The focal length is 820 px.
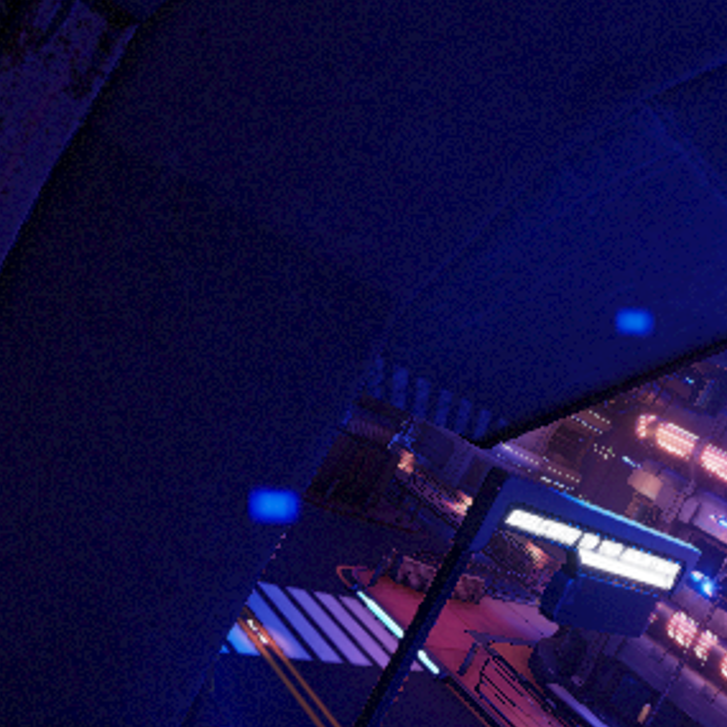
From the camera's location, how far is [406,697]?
2060 centimetres

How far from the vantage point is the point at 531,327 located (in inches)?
353

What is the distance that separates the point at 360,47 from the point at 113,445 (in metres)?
2.76

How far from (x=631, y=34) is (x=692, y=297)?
15.1ft

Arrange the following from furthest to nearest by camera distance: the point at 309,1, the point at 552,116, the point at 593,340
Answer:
1. the point at 593,340
2. the point at 552,116
3. the point at 309,1

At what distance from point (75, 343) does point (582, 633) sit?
2296cm

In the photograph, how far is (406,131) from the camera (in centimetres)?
501

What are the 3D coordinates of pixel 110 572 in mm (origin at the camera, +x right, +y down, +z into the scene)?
(-1585, 1370, 5526)

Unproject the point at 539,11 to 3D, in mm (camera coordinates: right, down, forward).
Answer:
(997, -1930, 4489)

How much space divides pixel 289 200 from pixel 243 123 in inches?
22.6

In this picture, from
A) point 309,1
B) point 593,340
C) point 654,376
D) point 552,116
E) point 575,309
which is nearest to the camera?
point 309,1

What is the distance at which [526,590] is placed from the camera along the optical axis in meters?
37.7

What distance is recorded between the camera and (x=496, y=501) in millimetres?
9203

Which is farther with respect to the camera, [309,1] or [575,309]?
[575,309]

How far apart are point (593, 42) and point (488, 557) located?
3803 centimetres

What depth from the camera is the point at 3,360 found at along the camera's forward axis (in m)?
4.74

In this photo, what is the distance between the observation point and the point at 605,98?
16.4ft

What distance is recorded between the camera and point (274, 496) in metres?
6.00

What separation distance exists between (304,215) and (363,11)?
4.25 ft

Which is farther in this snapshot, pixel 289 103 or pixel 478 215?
pixel 478 215

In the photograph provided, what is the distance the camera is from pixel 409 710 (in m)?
20.0

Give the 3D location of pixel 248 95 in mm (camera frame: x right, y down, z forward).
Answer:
(-578, -1438, 4630)

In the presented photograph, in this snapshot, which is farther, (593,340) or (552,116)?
(593,340)
